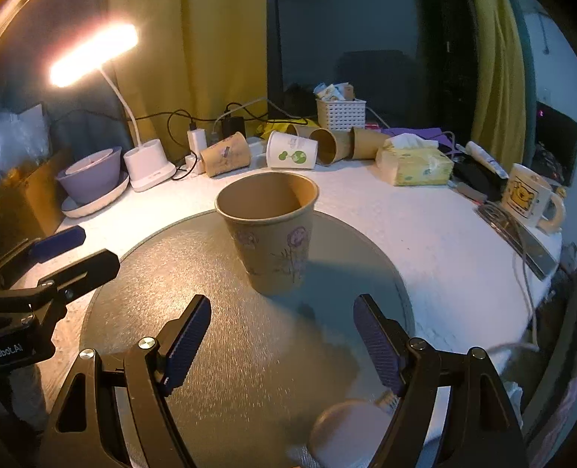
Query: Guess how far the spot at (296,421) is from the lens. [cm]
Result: 10.8 centimetres
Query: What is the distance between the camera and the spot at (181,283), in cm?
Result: 20.2 centimetres
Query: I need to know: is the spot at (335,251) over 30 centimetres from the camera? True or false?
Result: false
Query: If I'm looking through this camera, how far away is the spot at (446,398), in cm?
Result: 10.4 centimetres
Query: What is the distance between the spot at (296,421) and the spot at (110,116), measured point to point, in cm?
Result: 58.5 centimetres
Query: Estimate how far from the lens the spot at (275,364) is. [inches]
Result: 5.6 inches
